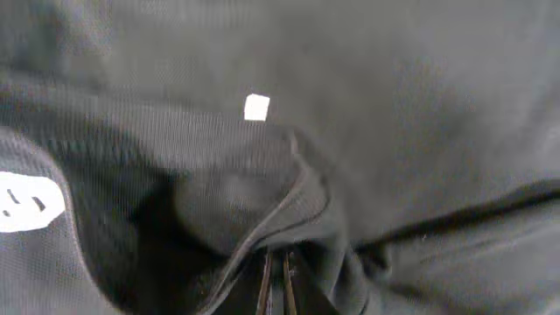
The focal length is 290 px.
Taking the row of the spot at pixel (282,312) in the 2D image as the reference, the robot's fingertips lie above it.
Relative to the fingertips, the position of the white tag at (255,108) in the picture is higher.
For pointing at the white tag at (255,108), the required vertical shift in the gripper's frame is up.
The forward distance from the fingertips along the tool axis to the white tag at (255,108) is 4.0 centimeters.
